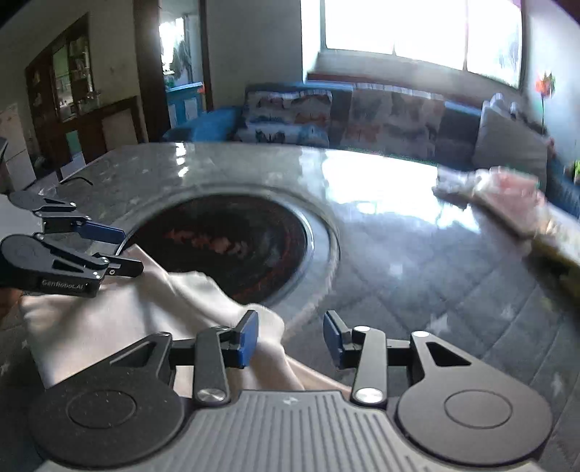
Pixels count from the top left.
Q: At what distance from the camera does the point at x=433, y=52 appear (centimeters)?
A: Maybe 173.0 centimeters.
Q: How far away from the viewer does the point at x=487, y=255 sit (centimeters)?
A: Around 26.9 centimeters.
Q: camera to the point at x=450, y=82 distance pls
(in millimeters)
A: 1720 millimeters from the camera.
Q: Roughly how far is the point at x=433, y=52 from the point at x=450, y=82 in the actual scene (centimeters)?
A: ~37.2 centimeters
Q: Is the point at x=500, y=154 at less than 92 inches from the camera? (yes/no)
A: Yes.
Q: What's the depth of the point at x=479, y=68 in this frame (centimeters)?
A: It's 161.8 centimeters away.
